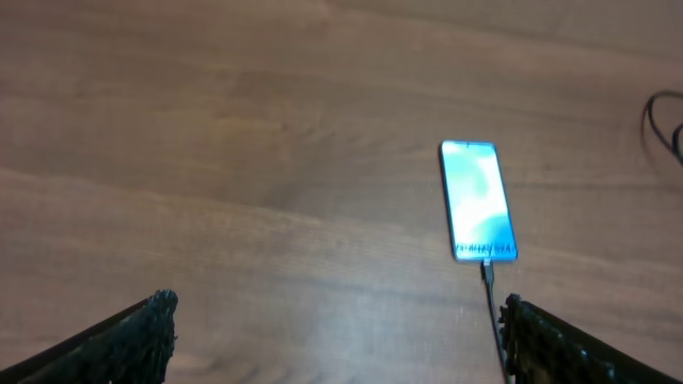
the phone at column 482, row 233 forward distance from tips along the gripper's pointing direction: 27.3 cm
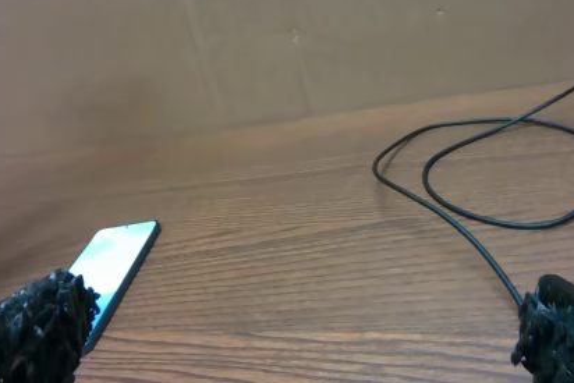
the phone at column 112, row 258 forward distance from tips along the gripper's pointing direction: 26.9 cm
